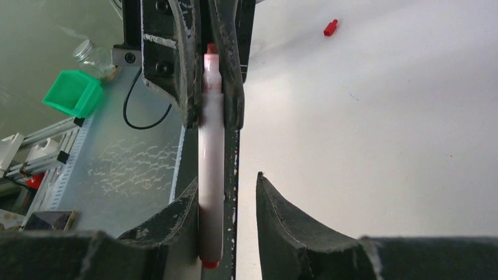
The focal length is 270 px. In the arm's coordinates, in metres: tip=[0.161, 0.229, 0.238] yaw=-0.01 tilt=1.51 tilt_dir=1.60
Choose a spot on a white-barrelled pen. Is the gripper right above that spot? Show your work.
White-barrelled pen: at (211, 129)
Going straight down, the gripper lands at: (317, 264)
Gap right in the image ~ 0.020 m, ignoring height (the point only appears left of the landing spot because of the viewpoint)
Gap up in the image ~ -0.014 m, ignoring height (the point only appears above the landing spot because of the viewpoint)
Image right, in the arm's axes = (cos(yaw), sin(yaw)) = (cos(-0.01), sin(-0.01)) = (1.000, -0.010)
Image up, in the arm's axes = (-sin(yaw), cos(yaw)) = (0.010, 1.000)
Move = gap right * image right + gap up * image up = 0.020 * (1.000, -0.010) + (-0.014) * (0.010, 1.000) = (0.020, -0.014) m
Goal = tip + move = (0.161, 0.229) + (0.020, -0.014) = (0.181, 0.215) m
Length of the move = sqrt(0.020**2 + (-0.014)**2) = 0.024 m
Lined up (within 0.02 m)? 0.024 >= 0.02, so no
